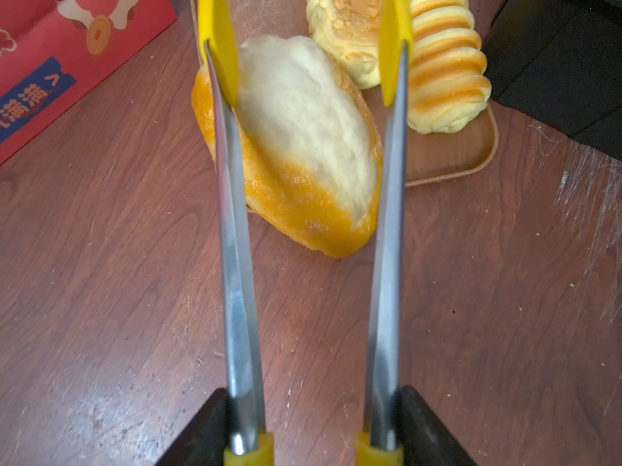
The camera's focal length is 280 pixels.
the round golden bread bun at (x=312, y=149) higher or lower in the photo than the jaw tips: higher
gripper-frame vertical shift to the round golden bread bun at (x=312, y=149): 7 cm up
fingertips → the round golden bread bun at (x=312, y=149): 10 cm
